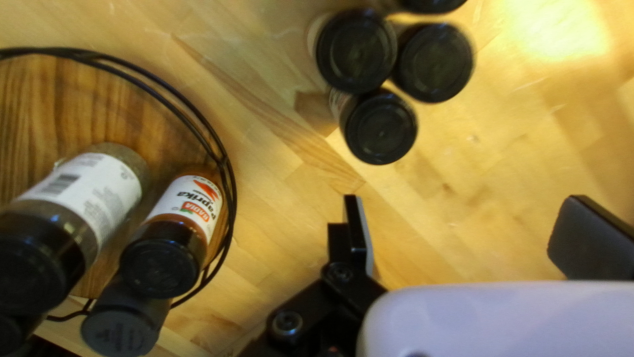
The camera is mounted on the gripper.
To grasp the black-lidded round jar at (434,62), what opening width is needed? I'd say 43 millimetres.
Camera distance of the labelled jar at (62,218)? 184 millimetres or so.
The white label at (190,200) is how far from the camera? Close to 234 millimetres.
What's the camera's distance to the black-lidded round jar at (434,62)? I'd estimate 190 millimetres.
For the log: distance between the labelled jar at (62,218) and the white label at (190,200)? Roughly 71 millimetres in a straight line.
